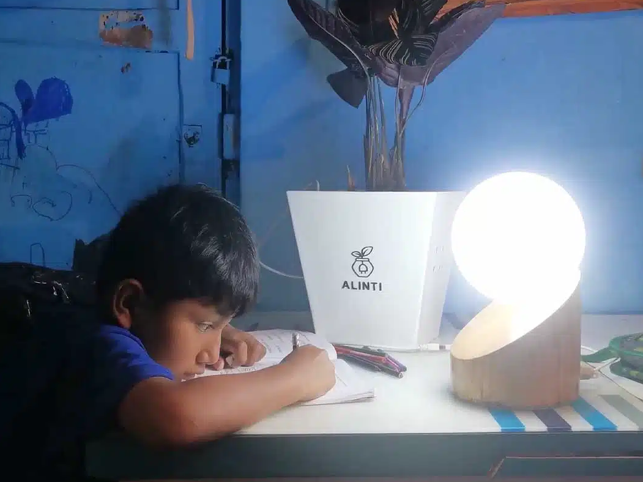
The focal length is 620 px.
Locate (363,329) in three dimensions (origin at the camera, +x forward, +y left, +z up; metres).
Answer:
(0.91, -0.06, -0.13)

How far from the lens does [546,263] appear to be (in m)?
0.72

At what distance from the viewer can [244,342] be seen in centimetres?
83

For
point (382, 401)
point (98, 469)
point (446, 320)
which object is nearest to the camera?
point (98, 469)

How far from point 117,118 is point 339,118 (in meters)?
0.43

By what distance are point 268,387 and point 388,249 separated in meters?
0.32

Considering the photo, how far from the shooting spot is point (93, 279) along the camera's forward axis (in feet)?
3.04

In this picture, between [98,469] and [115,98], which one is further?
[115,98]

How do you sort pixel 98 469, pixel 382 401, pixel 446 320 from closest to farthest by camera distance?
pixel 98 469, pixel 382 401, pixel 446 320

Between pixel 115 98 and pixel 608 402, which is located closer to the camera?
pixel 608 402

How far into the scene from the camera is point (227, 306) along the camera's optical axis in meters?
0.75

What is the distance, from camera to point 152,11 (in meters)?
1.17

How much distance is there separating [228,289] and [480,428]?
0.33 m

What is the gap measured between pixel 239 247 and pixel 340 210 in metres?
0.17

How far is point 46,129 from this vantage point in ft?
3.85

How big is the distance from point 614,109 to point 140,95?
2.93 feet

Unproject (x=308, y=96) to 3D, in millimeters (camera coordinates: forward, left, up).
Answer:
(1181, 26, 276)

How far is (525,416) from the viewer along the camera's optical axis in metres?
0.62

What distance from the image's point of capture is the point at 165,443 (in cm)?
54

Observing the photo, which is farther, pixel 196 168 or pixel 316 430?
pixel 196 168

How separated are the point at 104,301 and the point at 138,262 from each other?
0.23ft

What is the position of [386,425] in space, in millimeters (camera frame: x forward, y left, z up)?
(589, -62, -176)

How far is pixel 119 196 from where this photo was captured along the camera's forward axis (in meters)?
1.19
